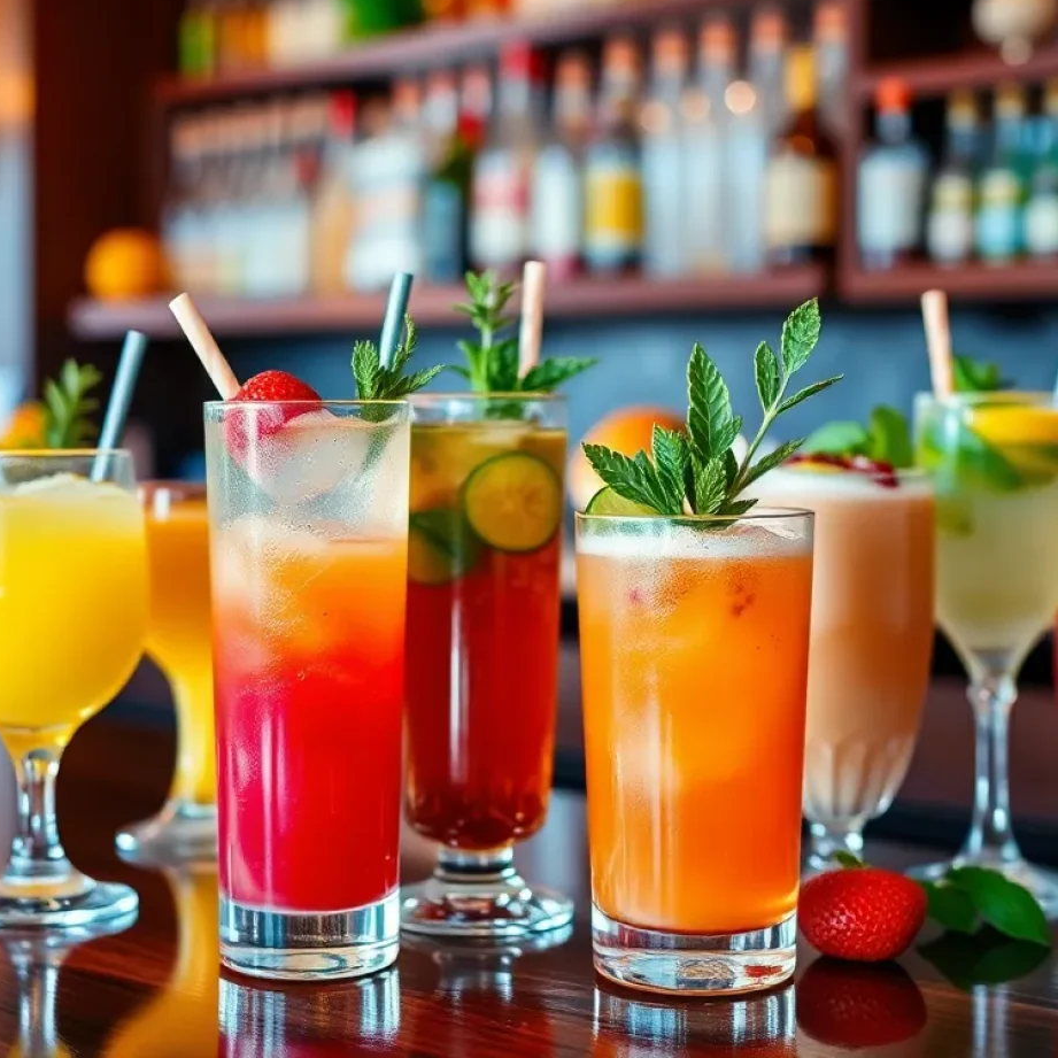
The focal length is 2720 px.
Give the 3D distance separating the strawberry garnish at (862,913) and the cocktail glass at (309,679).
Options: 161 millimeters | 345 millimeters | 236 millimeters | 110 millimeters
161 millimeters

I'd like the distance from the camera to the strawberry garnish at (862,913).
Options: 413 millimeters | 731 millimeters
731 millimeters

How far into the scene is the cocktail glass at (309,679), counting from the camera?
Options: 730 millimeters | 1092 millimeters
730 millimeters

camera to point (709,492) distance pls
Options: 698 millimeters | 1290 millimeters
698 millimeters

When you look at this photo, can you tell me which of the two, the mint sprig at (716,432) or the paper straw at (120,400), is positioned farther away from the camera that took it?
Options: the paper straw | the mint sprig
the paper straw

